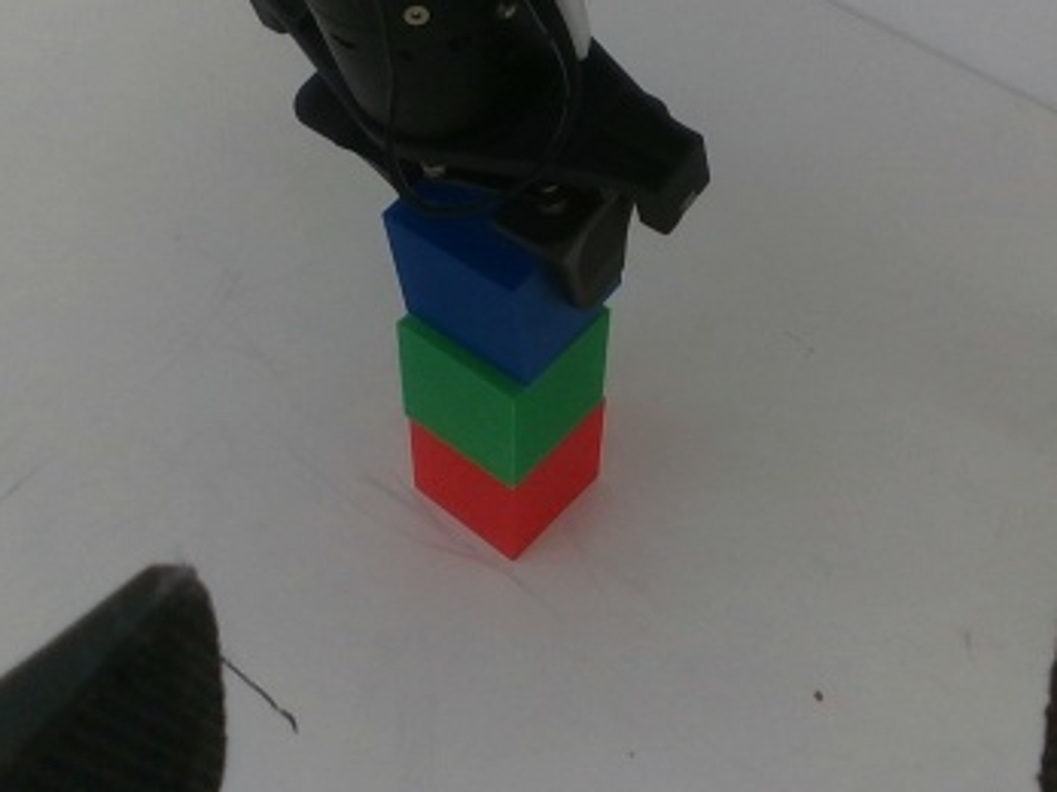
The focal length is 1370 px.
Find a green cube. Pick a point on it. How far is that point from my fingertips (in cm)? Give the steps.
Where the fingertips would meet: at (635, 670), depth ≈ 11.9 cm
Green cube: at (504, 418), depth ≈ 44.0 cm
Ahead = object depth − fingertip depth = 44.0 − 11.9 = 32.1 cm
Right of the fingertips ≈ -2.2 cm
Down from the fingertips ≈ 0.6 cm
Total distance = √(ahead² + right² + down²) = √(32.1² + (-2.2)² + 0.6²) = 32.2 cm
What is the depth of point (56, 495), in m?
0.510
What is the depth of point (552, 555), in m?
0.507
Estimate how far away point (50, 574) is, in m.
0.489
